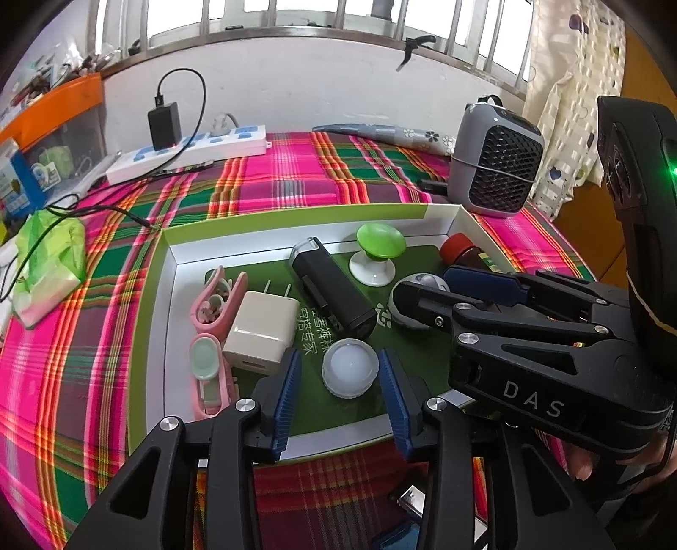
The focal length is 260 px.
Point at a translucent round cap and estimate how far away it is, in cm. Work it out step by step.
Position in the image: (350, 368)
Edges: (350, 338), (350, 399)
Apparent size = 399 - 338 = 61 px
Physical size ≈ 3.0 cm
Distance = focal length · physical size / apparent size = 260 · 3.0 / 61 = 12.8 cm
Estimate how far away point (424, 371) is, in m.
0.14
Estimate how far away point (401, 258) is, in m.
0.20
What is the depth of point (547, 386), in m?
0.05
